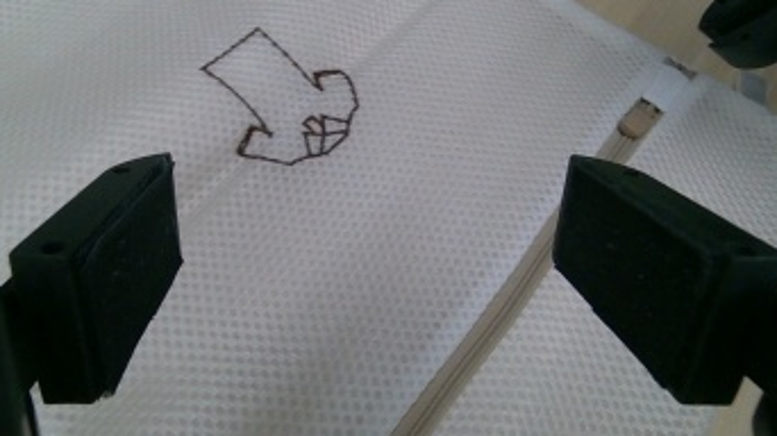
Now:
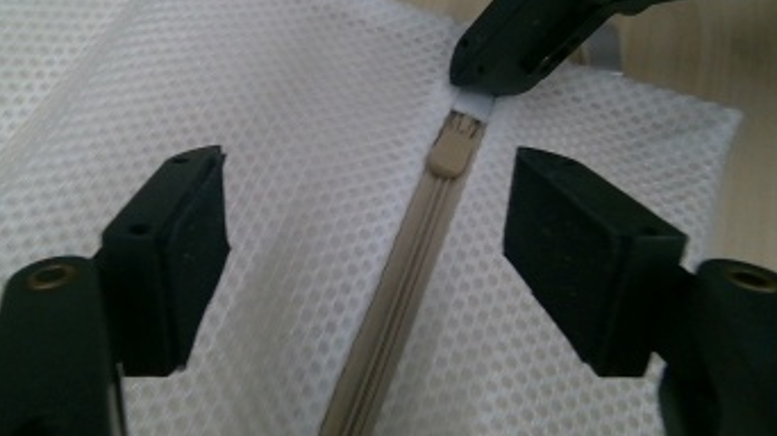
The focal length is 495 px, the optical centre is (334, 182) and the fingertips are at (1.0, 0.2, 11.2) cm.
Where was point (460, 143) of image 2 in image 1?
[644, 118]
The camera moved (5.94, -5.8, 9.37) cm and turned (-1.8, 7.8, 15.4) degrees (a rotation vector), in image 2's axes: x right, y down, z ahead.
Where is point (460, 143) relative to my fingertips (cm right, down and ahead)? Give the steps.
In image 1: (644, 118)
Lens distortion: small
With the camera's turn undone = (644, 118) rotated by (1.8, -7.8, -15.4) degrees = (532, 41)
Parallax in y = 41 - 143 = -102 px
Pixels from centre = 41 - 182 = -141 px
Depth = (focal length * move down - pixels from centre * move ahead) / parallax = (495 * (-5.8) - (-141) * 9.37) / (-102) = (-2871 - (-1321.17)) / (-102) = -1549.83 / (-102) = 15.2 cm
Right of the camera = (x - centre x) * depth / focal length = (460 - 334) * 15.2 / 495 = 3.9 cm
Down from the camera = (y - centre y) * depth / focal length = (143 - 182) * 15.2 / 495 = -1.2 cm
Offset = (right, down, depth) - fingertips = (3.9, -1.2, 15.2) - (1.0, 0.2, 11.2) = (2.9, -1.4, 4.0) cm
If I closed now, would that point be between the fingertips? no
